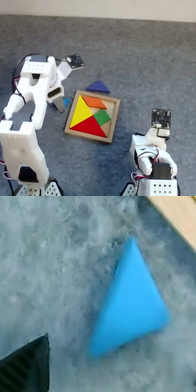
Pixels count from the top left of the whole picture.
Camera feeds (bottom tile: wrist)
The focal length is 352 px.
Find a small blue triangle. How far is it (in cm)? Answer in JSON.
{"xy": [129, 303], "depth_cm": 13.0}
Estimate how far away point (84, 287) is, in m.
0.133
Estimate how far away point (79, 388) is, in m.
0.153
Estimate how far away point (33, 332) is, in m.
0.141
